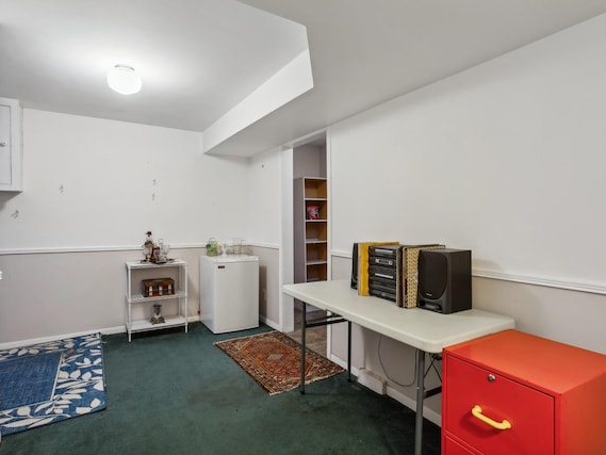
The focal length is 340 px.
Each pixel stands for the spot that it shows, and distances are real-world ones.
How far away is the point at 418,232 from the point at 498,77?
3.20 feet

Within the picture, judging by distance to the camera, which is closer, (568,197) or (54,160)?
(568,197)

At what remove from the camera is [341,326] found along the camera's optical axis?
2.96 metres

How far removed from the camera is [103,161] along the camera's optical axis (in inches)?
145

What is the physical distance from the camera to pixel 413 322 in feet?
5.20

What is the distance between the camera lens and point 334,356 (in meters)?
3.02

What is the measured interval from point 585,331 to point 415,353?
3.08 ft

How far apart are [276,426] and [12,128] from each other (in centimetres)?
337

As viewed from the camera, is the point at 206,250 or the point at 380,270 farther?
the point at 206,250

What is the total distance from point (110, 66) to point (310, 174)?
9.84ft

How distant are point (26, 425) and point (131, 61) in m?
2.45

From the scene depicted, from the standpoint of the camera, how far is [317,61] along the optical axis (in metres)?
1.89

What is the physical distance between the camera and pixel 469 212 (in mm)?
1980

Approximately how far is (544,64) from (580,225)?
774mm

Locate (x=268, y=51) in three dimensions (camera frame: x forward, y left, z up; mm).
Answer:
(2279, 233, 1184)

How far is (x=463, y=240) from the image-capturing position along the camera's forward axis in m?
2.01

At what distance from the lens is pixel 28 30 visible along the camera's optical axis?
6.42ft

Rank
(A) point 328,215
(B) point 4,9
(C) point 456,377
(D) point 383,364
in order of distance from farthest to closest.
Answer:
(A) point 328,215, (D) point 383,364, (B) point 4,9, (C) point 456,377

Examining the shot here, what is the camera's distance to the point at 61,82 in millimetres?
2694

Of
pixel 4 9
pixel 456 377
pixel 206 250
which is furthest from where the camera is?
pixel 206 250

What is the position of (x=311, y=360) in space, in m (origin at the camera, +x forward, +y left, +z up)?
(3.03, -0.07, -1.18)

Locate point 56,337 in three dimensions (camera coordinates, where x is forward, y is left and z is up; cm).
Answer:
(345, 259, -115)
